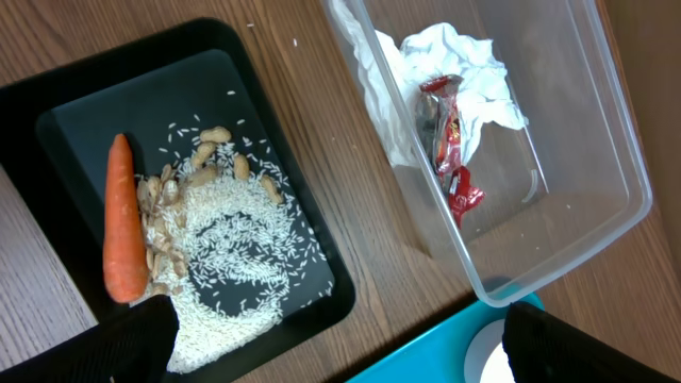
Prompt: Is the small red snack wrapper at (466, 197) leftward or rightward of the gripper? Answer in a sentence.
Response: The small red snack wrapper at (466, 197) is positioned to the gripper's right.

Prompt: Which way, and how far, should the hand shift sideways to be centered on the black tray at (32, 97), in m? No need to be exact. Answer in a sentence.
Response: The side offset from the fingertips to the black tray at (32, 97) works out to 0.23 m left.

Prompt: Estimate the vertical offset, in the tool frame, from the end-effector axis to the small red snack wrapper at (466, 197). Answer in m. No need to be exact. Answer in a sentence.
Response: The TCP, moving up or down in the gripper's own frame to center on the small red snack wrapper at (466, 197), needs to go 0.07 m down.

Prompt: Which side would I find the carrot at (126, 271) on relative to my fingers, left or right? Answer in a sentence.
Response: To grasp the carrot at (126, 271), the jaws have to slide left.

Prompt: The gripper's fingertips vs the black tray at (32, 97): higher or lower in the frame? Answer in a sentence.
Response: The gripper's fingertips are lower in the frame.

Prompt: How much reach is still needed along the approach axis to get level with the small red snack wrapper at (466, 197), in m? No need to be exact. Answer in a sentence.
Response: The approach depth from the fingertips to the small red snack wrapper at (466, 197) is about 0.21 m.

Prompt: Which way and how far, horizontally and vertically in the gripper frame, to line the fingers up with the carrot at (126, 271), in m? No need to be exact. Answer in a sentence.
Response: The alignment correction needed for the carrot at (126, 271) in the tool frame is 0.17 m left and 0.10 m down.

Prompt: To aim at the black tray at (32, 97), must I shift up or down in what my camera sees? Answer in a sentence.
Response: To point right at the black tray at (32, 97), the image-frame shift for the gripper is up.

